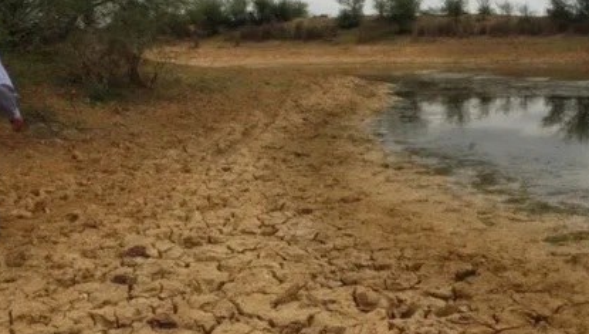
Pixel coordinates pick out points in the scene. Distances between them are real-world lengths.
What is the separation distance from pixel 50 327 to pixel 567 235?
13.9 ft

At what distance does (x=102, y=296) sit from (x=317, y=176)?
15.6 ft

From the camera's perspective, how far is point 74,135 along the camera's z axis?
10.7 m

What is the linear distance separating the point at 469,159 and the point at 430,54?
94.3 feet

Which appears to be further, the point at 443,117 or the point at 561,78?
the point at 561,78

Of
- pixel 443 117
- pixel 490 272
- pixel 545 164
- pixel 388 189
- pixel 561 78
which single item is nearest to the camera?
pixel 490 272

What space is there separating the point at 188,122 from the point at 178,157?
3660 mm

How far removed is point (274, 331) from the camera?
429cm

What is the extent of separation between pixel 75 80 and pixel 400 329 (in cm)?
1173

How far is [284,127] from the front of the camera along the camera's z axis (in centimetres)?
1355

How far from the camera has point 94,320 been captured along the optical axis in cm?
436

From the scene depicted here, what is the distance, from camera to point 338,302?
4766mm

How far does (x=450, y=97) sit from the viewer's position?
20372mm

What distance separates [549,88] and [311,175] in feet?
49.6

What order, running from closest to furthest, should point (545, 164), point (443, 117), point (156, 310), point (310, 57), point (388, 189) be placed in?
point (156, 310) → point (388, 189) → point (545, 164) → point (443, 117) → point (310, 57)

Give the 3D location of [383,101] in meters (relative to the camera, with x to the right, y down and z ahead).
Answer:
(2.22, -1.62, 19.45)

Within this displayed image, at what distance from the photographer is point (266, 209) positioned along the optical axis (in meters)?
7.22

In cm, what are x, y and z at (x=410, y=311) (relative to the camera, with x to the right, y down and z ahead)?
(69, 86, 468)

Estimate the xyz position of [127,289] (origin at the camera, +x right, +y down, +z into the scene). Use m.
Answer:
(-1.01, 0.74, 4.84)

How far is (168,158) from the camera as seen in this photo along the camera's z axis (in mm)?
9775

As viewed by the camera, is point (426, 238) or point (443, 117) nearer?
point (426, 238)

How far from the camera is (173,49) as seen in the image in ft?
62.0

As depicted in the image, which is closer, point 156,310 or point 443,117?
point 156,310
